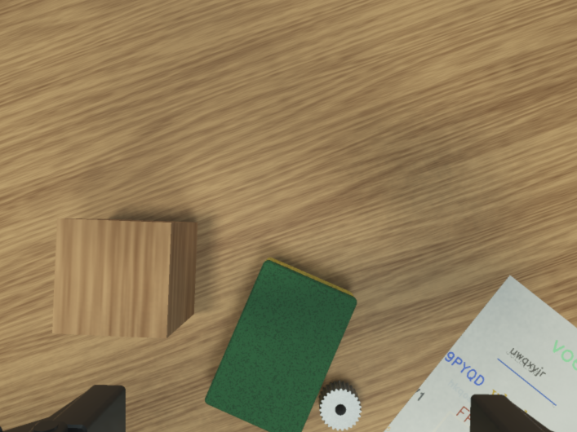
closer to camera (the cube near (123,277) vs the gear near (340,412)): the cube
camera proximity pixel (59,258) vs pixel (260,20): pixel (59,258)
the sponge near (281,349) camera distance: 0.249 metres
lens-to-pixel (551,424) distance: 0.269 metres
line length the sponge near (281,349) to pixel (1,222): 0.193 metres
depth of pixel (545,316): 0.270 metres
